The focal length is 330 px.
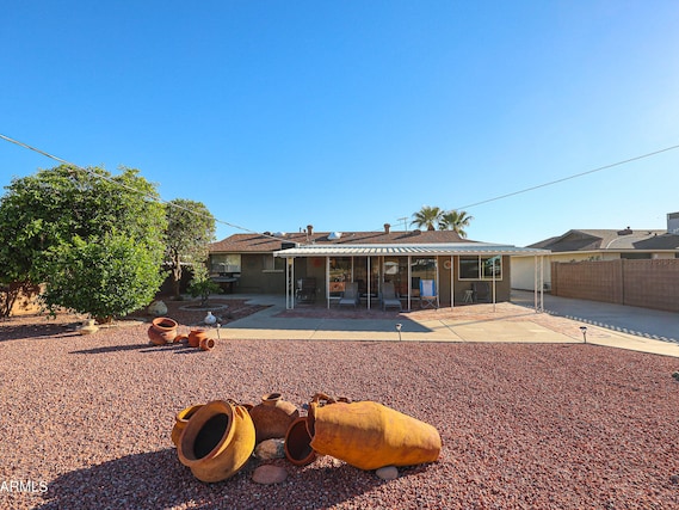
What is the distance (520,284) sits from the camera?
70.1 ft

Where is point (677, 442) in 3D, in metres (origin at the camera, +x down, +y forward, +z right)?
(1.77, 3.03, 3.19)

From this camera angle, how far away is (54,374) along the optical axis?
5.14 meters

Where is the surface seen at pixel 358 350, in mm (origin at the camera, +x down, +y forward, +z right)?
(1913, 6521, 396)

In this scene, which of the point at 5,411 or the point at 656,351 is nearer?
the point at 5,411

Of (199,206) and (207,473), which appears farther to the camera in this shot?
(199,206)

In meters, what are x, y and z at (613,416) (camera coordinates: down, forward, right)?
(1.80, 3.59, 3.06)

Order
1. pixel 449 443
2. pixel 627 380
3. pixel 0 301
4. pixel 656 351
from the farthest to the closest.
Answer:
pixel 0 301 > pixel 656 351 > pixel 627 380 > pixel 449 443

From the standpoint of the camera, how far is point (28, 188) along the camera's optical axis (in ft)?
29.8

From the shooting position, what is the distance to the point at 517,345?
6880 millimetres

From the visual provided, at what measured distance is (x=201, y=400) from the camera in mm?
4060

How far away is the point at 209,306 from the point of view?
13007 mm

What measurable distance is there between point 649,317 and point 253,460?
12.8 meters

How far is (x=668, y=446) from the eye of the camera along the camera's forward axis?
296cm

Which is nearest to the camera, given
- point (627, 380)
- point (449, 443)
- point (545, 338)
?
point (449, 443)

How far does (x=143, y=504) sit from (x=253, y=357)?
12.3 ft

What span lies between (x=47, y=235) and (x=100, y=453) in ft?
28.4

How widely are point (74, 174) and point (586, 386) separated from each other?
43.5 feet

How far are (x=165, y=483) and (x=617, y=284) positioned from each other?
16870 mm

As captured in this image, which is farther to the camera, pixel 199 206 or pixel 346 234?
pixel 346 234

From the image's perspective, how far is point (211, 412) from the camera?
2722mm

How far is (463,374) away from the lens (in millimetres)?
5064

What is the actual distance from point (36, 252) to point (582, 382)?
484 inches
